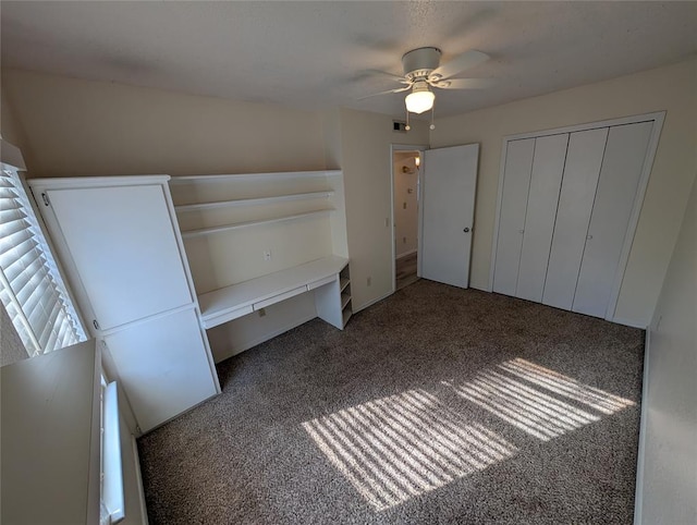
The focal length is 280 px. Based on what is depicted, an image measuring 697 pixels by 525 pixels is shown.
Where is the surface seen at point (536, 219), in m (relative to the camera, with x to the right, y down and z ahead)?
(2.25, -0.52, 3.31)

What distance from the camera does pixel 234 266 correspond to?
2701 mm

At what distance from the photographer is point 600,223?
2889 millimetres

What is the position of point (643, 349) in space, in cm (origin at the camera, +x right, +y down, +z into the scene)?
(269, 79, 252)

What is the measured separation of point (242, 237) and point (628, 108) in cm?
377

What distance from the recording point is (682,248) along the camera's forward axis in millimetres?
2205

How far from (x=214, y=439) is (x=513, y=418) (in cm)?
212

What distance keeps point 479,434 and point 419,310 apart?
1740 mm

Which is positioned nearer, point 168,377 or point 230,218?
point 168,377

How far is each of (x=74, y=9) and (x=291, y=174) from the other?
1.69 meters

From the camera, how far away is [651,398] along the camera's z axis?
1762mm

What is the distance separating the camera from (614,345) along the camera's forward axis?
2607 mm

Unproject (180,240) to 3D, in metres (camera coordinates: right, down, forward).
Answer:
(-1.19, -0.16, 1.95)

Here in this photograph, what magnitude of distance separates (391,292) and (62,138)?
11.7 ft

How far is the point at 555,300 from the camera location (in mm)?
3355

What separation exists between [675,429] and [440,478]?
111 centimetres

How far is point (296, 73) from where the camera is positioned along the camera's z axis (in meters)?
1.97

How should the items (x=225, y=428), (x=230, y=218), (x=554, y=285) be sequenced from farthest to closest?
(x=554, y=285) → (x=230, y=218) → (x=225, y=428)

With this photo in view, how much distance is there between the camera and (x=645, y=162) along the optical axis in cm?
252

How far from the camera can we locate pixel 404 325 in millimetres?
3225

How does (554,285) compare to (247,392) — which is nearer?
(247,392)

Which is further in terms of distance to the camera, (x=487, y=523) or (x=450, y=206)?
(x=450, y=206)

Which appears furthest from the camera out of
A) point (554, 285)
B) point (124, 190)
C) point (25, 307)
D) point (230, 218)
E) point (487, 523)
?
point (554, 285)
